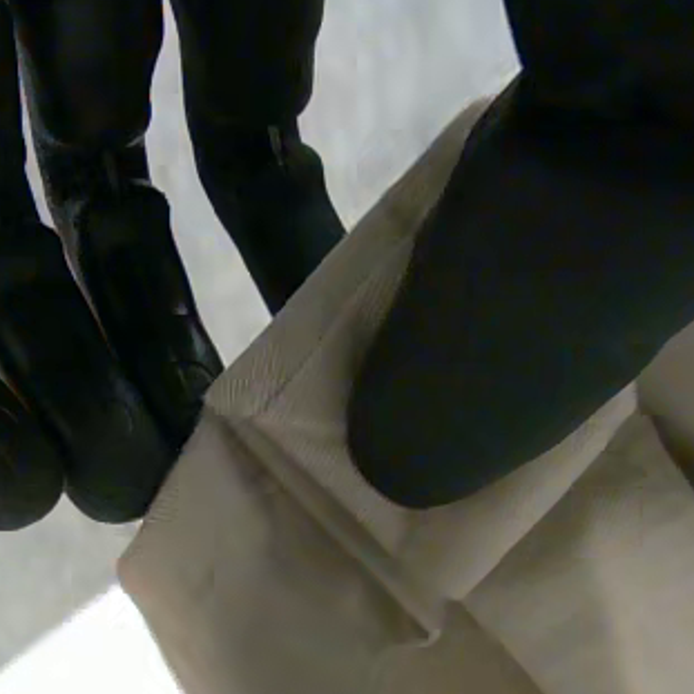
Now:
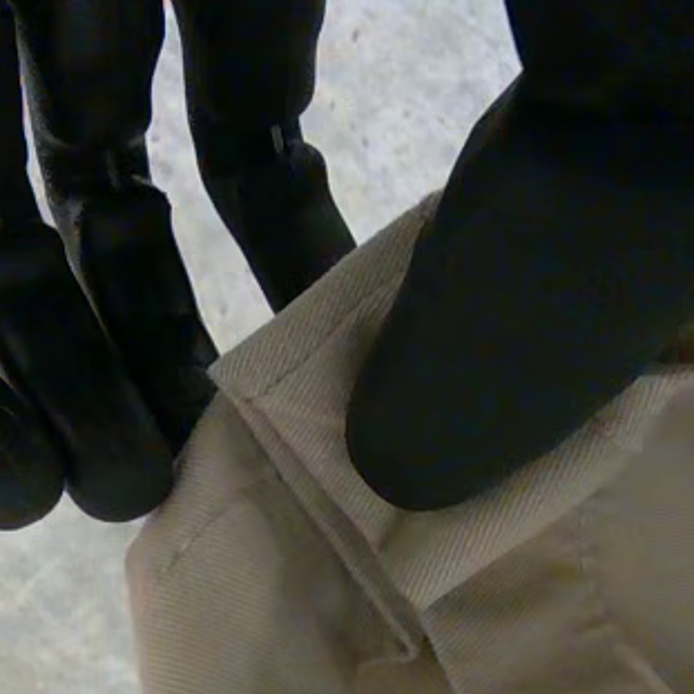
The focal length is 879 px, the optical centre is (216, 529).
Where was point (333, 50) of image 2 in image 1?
out of view
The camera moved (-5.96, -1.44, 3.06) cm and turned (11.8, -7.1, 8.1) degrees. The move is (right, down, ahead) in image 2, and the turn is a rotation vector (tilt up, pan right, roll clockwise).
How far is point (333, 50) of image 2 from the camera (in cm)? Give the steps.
In image 1: out of view, so can't triangulate
Depth ≈ 72.6 cm
